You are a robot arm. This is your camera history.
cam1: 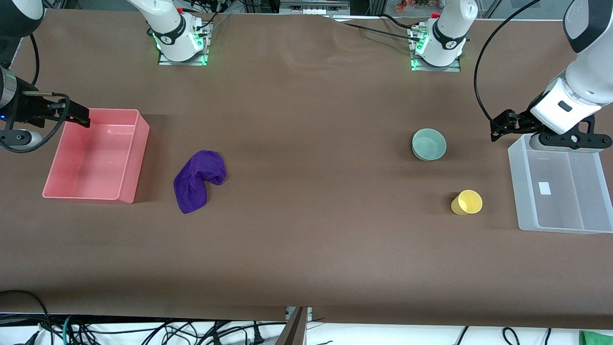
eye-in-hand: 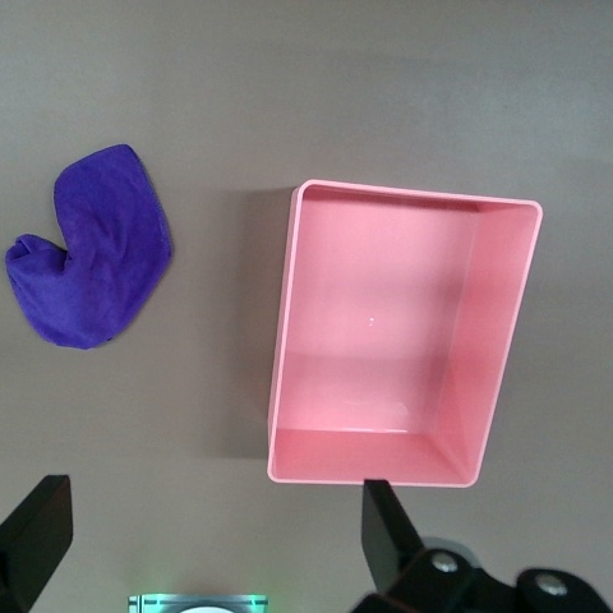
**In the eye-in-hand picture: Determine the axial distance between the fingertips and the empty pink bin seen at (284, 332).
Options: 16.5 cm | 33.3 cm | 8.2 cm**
33.3 cm

